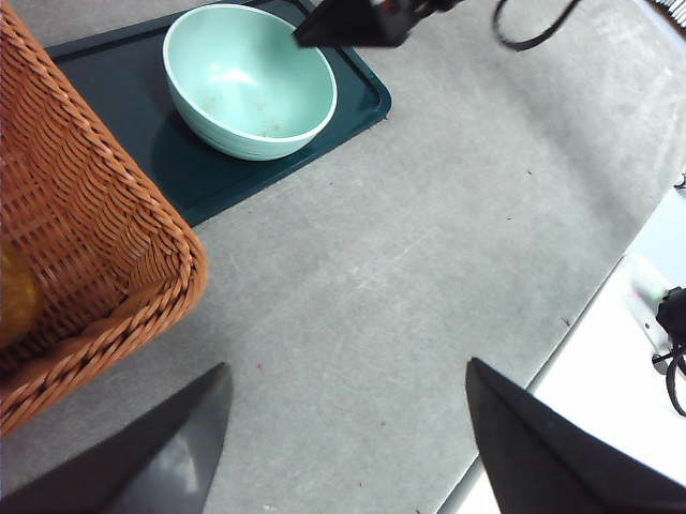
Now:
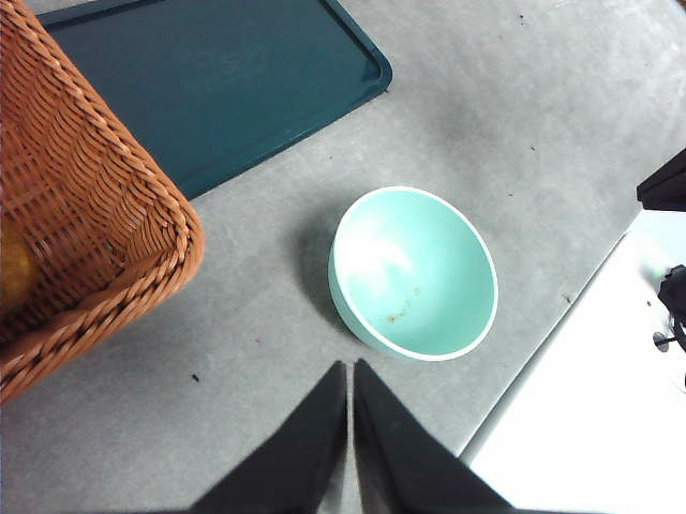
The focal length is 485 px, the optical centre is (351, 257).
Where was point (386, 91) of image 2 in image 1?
[385, 118]
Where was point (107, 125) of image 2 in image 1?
[114, 156]
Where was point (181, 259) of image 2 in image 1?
[185, 287]
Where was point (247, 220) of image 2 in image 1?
[248, 245]
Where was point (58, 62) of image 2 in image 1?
[66, 95]
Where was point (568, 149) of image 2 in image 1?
[565, 173]
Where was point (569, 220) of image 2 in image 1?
[567, 243]
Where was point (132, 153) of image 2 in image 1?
[137, 183]
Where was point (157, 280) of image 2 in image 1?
[160, 307]
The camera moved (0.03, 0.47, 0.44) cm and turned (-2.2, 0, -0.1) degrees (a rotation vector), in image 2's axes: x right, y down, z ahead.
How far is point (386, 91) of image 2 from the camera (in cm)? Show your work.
Match in image 1: (385, 118)
Lens distortion: small
Without the rotation = (385, 118) rotated by (2.2, 0, 0.1) degrees = (386, 98)
Parallax in y = 98 - 91 = 7 px, too small to triangulate
Depth ≈ 44.5 cm
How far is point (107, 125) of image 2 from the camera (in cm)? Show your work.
Match in image 1: (114, 156)
Lens distortion: small
Without the rotation = (114, 156) rotated by (2.2, 0, 0.1) degrees = (112, 136)
Parallax in y = 136 - 125 = 11 px
Pixels from centre = 136 - 257 = -121 px
Depth = (focal length · move down - pixels from centre · move ahead) / parallax = (485 · 0.47 - (-121) · 0.44) / 11 = (227.95 - (-53.24)) / 11 = 281.19 / 11 = 25.6 cm
